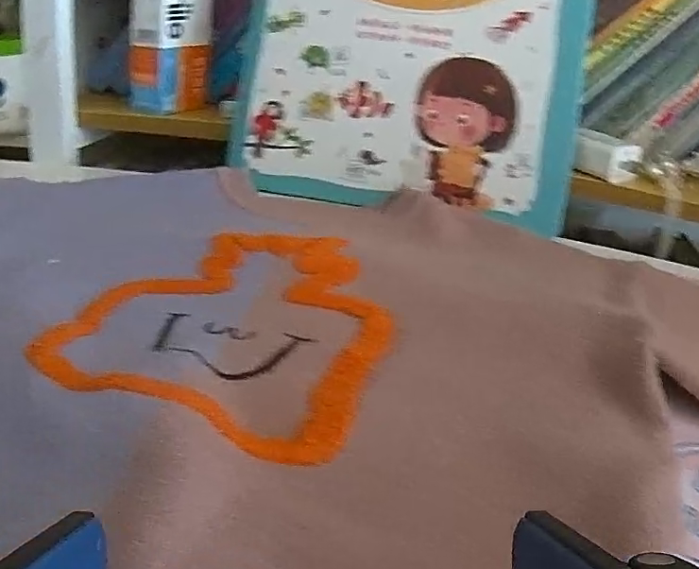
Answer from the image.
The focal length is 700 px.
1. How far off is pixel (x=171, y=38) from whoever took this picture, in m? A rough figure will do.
0.53 metres
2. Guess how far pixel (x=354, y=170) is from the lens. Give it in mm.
498 millimetres
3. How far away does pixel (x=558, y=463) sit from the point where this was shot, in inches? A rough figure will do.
9 inches
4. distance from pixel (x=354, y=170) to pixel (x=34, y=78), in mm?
287 millimetres
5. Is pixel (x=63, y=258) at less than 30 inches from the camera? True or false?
true
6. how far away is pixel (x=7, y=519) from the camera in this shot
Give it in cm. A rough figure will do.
18 centimetres
